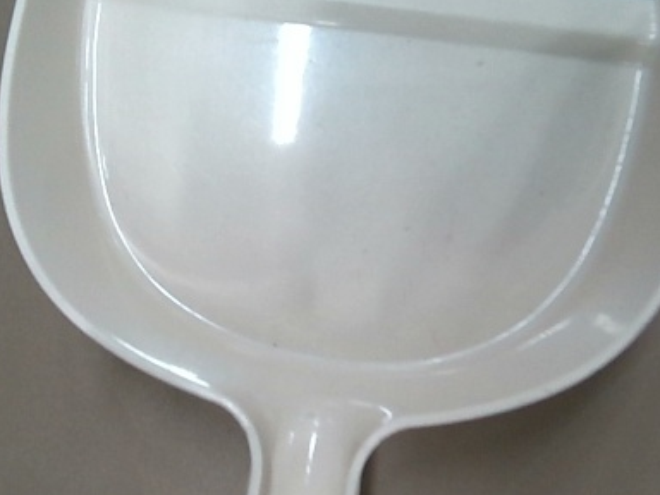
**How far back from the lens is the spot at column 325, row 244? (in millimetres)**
242

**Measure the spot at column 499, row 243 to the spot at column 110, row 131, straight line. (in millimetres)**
147

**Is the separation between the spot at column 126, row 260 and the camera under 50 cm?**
yes

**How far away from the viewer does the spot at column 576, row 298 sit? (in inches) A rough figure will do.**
9

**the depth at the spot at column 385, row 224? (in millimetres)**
242

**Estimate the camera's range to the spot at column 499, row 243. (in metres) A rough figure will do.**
0.24

